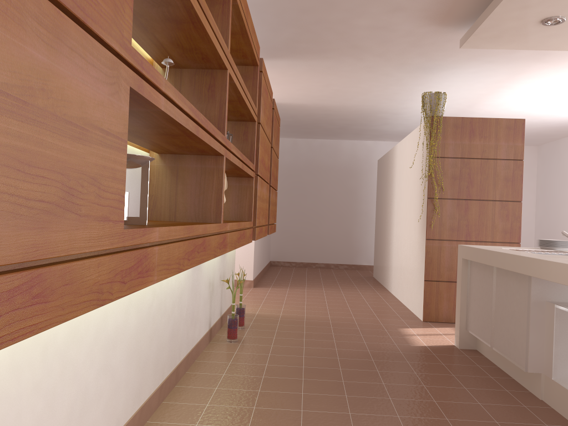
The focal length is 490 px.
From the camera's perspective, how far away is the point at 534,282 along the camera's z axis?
2.75 m

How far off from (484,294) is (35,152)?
3346 millimetres

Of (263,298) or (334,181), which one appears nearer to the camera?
(263,298)

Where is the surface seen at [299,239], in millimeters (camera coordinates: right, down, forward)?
(307, 512, 9551)

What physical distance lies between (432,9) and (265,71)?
4.26ft

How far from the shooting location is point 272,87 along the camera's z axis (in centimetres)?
585

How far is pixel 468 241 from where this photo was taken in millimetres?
4773

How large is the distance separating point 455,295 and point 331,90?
2.75 m

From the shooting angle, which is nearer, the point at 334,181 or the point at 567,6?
the point at 567,6

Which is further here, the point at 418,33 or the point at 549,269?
the point at 418,33

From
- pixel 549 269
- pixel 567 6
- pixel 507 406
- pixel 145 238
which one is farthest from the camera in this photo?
pixel 567 6

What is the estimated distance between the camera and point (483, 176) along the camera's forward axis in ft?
15.6

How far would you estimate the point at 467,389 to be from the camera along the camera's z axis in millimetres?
2872

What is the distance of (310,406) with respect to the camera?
2.51 meters

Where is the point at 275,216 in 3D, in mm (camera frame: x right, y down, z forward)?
(-88, 37, 5034)

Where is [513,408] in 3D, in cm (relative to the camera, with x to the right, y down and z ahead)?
(121, 103, 260)

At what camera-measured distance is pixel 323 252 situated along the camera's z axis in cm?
953

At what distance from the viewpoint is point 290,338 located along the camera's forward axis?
390 cm

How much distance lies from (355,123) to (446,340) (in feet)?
15.0

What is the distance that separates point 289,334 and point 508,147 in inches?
109

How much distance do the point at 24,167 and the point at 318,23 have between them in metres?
3.63

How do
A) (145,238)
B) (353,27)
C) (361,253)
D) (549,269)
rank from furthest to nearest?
(361,253) > (353,27) > (549,269) > (145,238)

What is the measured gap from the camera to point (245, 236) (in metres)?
2.68
